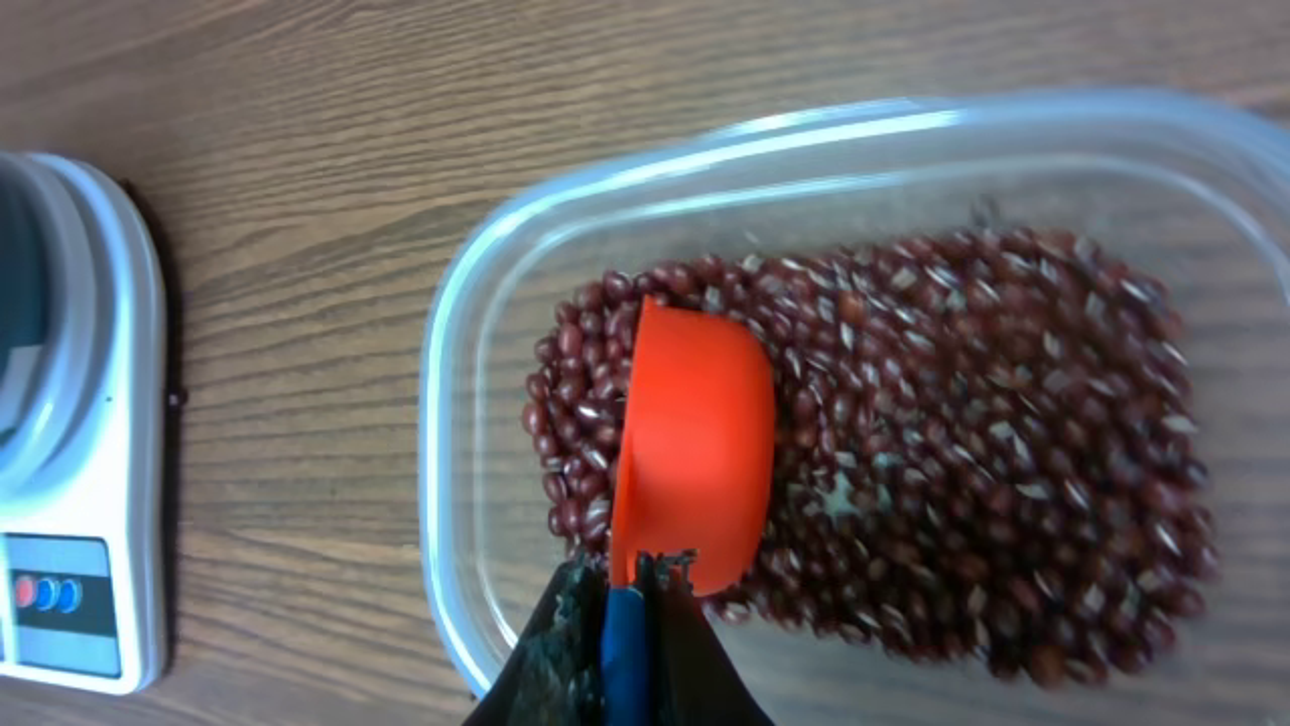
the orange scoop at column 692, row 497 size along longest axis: 4.9 cm
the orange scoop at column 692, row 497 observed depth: 12.0 cm
